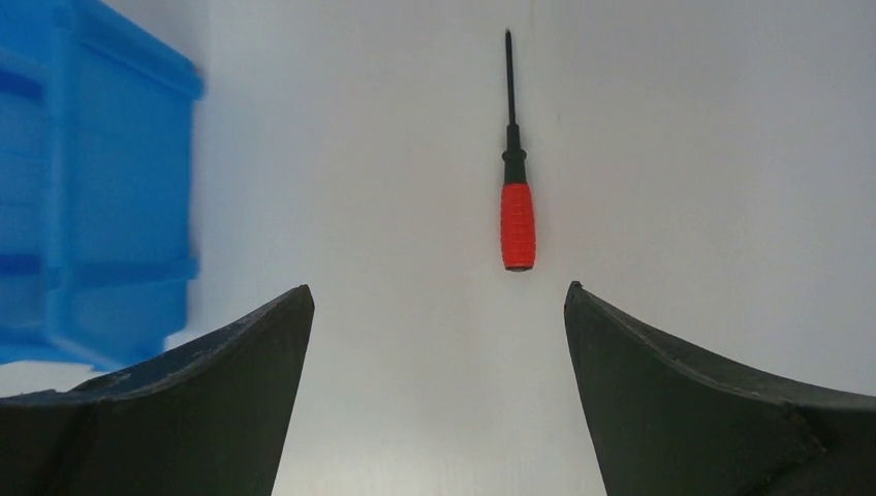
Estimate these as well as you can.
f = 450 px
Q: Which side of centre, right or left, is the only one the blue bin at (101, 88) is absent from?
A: right
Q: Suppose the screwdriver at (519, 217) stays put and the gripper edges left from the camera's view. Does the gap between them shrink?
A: no
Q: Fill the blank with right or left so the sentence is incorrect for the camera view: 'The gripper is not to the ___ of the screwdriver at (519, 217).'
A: left
